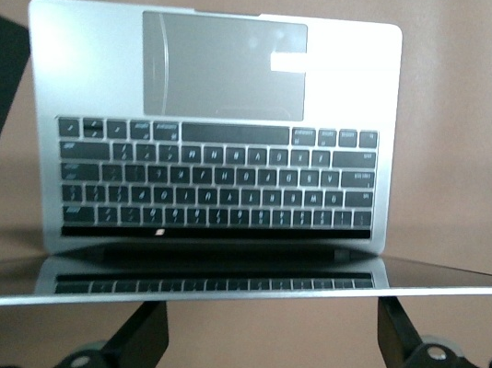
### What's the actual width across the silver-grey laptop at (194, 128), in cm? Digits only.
20.0

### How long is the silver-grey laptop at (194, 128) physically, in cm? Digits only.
30.4

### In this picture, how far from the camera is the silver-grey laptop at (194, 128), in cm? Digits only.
30.4

